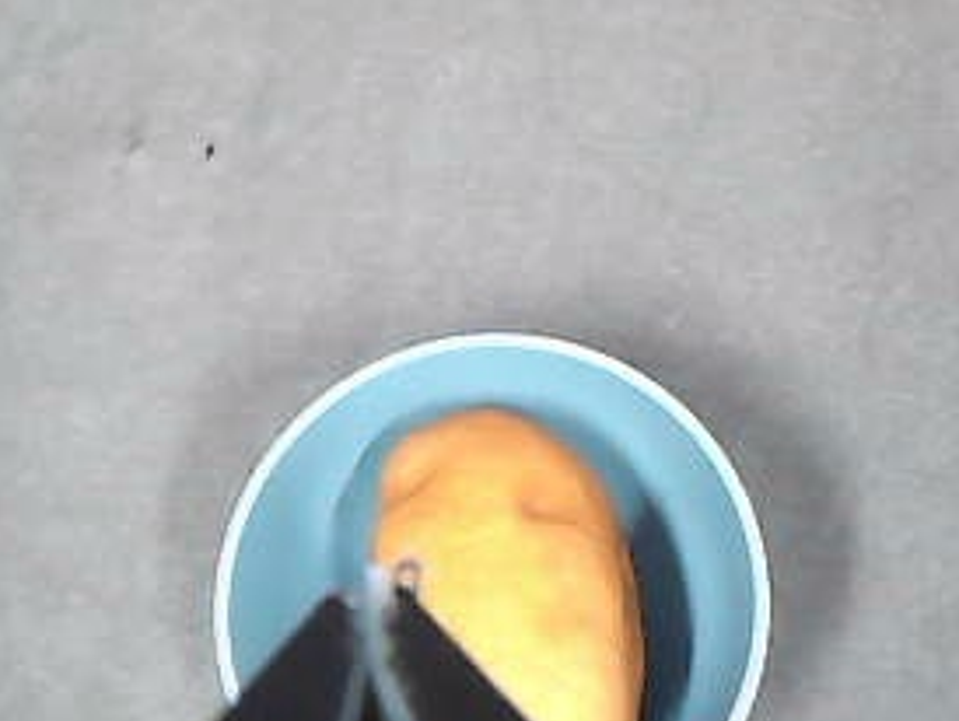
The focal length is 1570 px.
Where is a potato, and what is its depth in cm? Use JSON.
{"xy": [512, 586], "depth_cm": 33.3}
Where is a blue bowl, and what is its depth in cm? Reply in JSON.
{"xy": [705, 544], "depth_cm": 35.1}
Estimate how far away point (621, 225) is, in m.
0.428
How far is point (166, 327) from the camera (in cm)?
44.4
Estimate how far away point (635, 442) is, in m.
0.368
